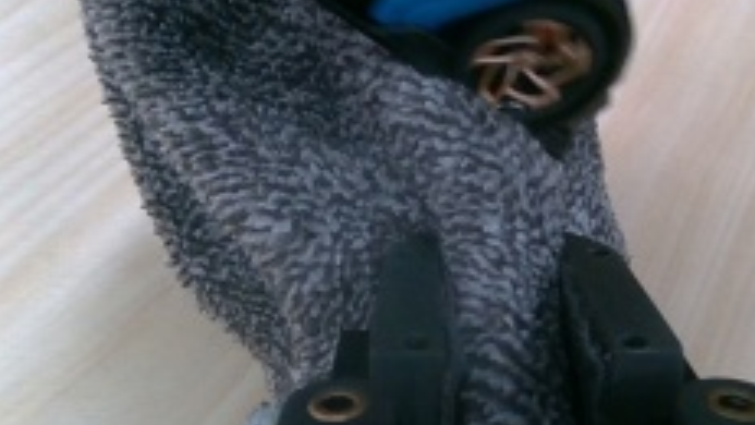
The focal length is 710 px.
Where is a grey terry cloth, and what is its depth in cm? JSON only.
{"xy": [308, 155], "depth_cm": 10.4}
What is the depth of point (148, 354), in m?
0.165
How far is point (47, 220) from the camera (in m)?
0.176
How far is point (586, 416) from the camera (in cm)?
7.8
